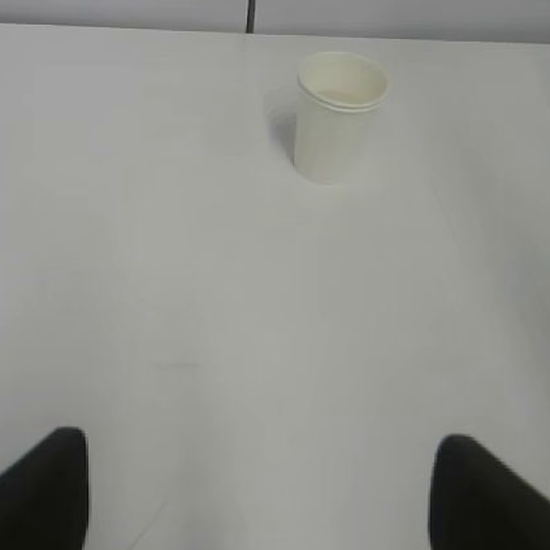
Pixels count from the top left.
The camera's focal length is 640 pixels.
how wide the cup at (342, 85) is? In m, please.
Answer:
approximately 0.06m
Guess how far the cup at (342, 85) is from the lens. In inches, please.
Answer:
approximately 21in
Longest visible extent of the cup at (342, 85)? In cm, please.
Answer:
approximately 10cm
